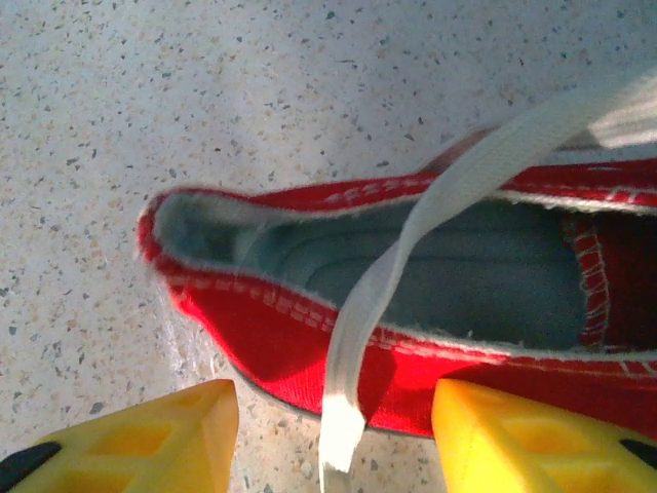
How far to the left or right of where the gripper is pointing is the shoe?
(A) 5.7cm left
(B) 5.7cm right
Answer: (B) 5.7cm right
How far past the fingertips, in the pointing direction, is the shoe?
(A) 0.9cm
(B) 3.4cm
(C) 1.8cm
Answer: (B) 3.4cm
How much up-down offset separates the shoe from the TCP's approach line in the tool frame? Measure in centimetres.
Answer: 0.6cm up
